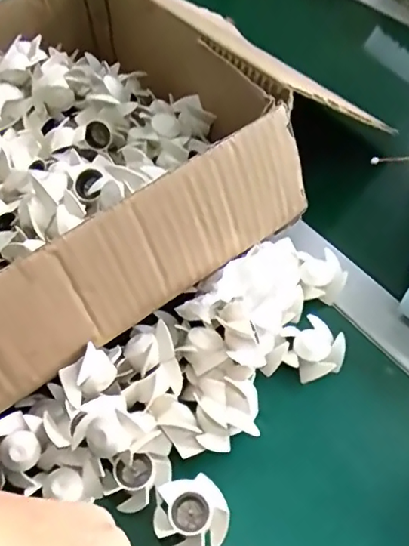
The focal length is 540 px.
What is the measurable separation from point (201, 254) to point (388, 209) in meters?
0.244

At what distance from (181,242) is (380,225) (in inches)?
10.08

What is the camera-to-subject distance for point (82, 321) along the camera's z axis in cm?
32.8

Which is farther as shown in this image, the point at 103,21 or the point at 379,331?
the point at 103,21

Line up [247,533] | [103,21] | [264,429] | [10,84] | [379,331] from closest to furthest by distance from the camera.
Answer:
1. [247,533]
2. [264,429]
3. [379,331]
4. [10,84]
5. [103,21]

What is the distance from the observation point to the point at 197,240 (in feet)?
1.174

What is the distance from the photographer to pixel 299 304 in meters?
0.403

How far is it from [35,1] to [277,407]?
0.423 m

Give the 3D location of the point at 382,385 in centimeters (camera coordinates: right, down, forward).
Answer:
(12.5, 7.9, 38.9)

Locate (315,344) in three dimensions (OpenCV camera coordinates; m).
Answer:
(0.077, 0.050, 0.383)

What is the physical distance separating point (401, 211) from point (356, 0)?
0.355 meters

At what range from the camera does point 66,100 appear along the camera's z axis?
470mm

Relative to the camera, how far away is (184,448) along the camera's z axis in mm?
331

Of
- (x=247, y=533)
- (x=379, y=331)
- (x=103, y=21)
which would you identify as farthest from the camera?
(x=103, y=21)

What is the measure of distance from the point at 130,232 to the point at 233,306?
95 millimetres

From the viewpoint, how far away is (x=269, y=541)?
317 mm

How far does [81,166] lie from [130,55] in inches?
7.62

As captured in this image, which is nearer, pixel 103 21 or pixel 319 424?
pixel 319 424

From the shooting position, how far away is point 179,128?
44.4 centimetres

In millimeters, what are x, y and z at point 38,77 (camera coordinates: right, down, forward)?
(-142, -167, 462)

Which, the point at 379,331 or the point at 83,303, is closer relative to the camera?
the point at 83,303

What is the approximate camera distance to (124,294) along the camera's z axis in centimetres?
34.0

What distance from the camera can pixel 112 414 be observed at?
12.57 inches
